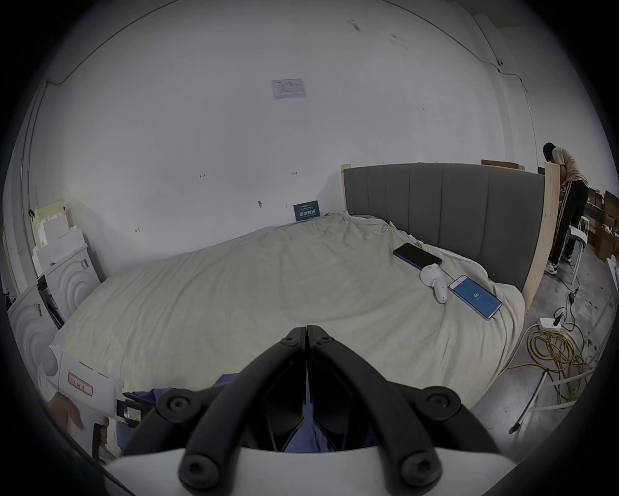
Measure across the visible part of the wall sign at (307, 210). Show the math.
True size ≈ 17.1 cm
Edges: (295, 213), (318, 208)
Size in the image = sqrt((318 - 295)^2 + (213 - 208)^2) = 24 px
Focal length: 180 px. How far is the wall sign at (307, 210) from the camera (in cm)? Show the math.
Distance = focal length * true size / size in the image = 180 * 17.1 / 24 = 128.3 cm
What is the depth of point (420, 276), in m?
0.45
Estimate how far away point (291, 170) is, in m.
1.16
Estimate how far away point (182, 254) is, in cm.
104.0
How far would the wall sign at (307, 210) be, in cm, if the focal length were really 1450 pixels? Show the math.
Distance = focal length * true size / size in the image = 1450 * 17.1 / 24 = 1033.1 cm
